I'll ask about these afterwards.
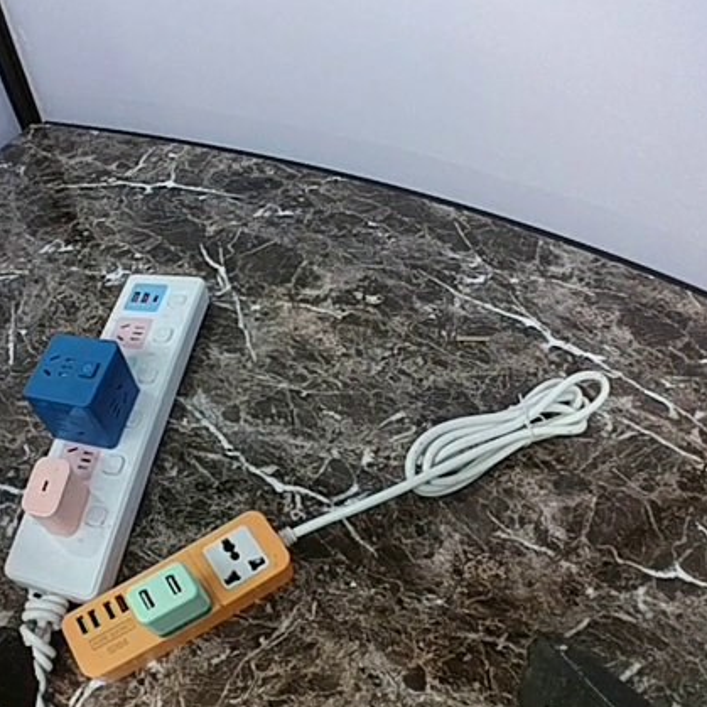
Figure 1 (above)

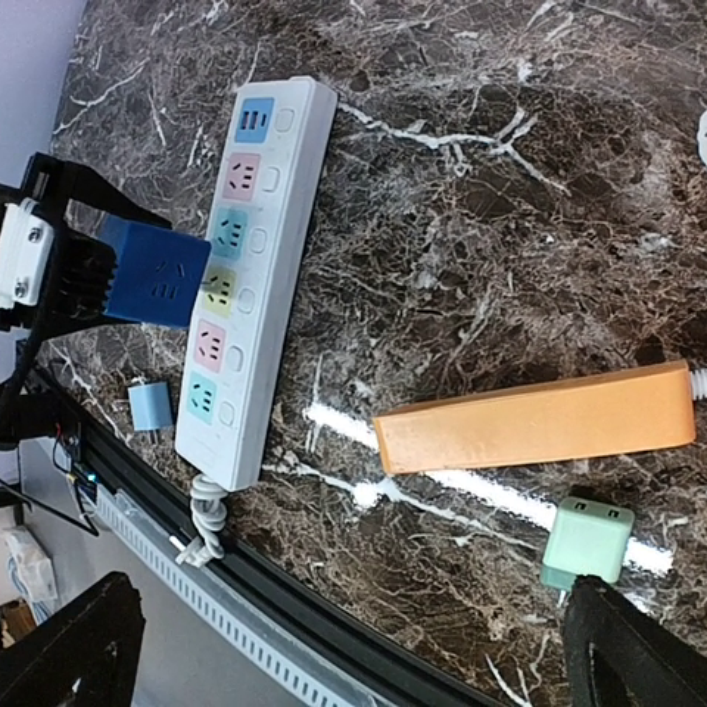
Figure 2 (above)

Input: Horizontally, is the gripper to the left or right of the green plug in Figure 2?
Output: Left.
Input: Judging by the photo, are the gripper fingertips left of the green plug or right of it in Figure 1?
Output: Right.
